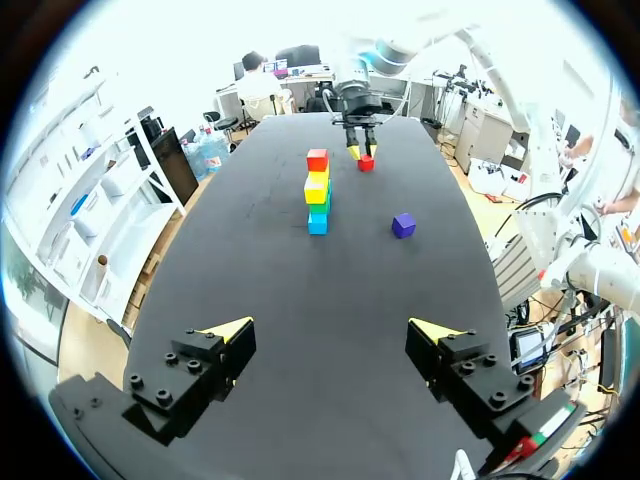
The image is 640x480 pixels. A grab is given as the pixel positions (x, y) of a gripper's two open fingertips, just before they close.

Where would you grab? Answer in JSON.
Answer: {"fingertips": [[298, 174], [339, 168]]}

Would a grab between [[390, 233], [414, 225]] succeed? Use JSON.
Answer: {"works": true}

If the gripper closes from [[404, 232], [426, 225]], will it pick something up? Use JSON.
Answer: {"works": false, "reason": "finger_hits_object"}

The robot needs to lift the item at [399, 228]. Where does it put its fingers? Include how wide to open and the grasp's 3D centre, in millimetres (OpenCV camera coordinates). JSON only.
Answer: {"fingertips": [[393, 214], [412, 244]], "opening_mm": 77, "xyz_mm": [134, -29, 372]}

